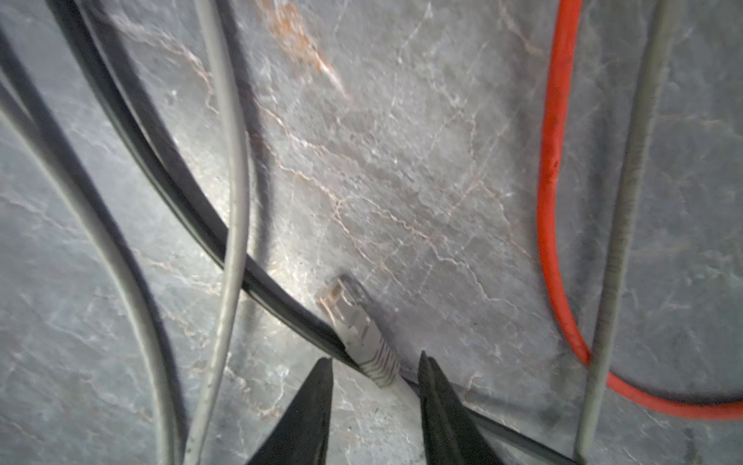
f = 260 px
Q: State the up/down offset of the plug located at (x=353, y=322) from the gripper's pointing line in the tool frame. (in cm)
A: up: 1.2 centimetres
Q: How much do the fingers need to go left or right to get in line with the plug located at (x=353, y=322) in cm?
A: left: 0.7 centimetres
Q: Report the distance the plug located at (x=353, y=322) lies ahead of the fingertips along the gripper's heading. (in cm)
A: 1.1 centimetres
